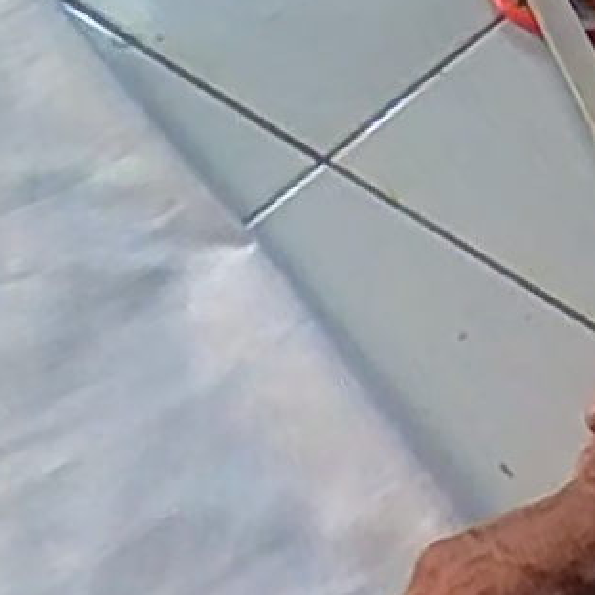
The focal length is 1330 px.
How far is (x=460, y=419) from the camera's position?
0.604 meters

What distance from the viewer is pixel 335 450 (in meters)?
0.591

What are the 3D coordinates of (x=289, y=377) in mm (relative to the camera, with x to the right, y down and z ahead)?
(-3, 36, 613)

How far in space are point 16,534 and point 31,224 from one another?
0.563ft

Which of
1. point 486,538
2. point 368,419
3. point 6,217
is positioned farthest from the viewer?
point 6,217

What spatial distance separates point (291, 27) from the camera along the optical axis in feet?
2.603

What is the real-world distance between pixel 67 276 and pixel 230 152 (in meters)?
0.110

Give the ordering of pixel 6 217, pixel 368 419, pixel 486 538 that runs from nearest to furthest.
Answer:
1. pixel 486 538
2. pixel 368 419
3. pixel 6 217

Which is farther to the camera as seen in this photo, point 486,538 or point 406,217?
point 406,217

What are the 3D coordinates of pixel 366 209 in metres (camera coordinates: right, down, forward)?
(0.036, -0.046, 0.693)

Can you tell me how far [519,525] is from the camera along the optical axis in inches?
18.60

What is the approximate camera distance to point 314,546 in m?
0.566

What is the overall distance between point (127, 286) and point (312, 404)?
0.118 metres

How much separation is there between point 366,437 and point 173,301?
0.122 metres

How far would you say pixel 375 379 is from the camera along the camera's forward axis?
0.612 metres

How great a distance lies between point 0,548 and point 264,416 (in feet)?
0.399

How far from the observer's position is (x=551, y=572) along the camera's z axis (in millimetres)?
448

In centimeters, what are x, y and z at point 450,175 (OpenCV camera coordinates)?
(8.2, -6.5, 70.6)

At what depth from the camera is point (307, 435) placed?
1.956 ft

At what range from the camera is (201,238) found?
0.673 meters

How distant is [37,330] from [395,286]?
0.560 feet

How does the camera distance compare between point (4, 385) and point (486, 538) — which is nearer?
point (486, 538)

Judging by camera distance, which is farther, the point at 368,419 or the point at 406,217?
the point at 406,217
